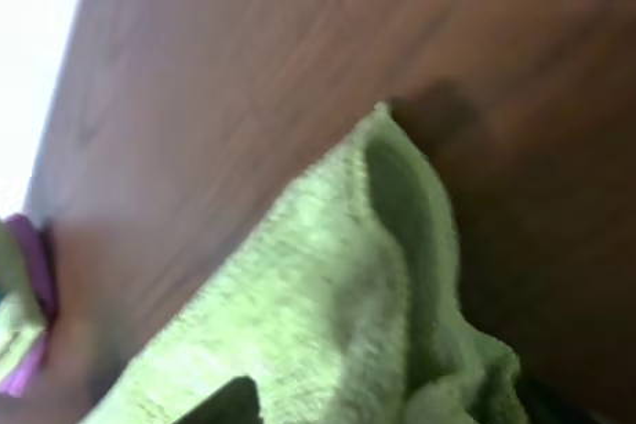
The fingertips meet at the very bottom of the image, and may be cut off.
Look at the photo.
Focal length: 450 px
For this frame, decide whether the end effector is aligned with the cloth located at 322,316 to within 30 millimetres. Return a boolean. True
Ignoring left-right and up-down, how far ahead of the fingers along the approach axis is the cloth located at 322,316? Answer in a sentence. The forward offset of the cloth located at 322,316 from the gripper's fingertips along the gripper's axis is 2.0 centimetres.
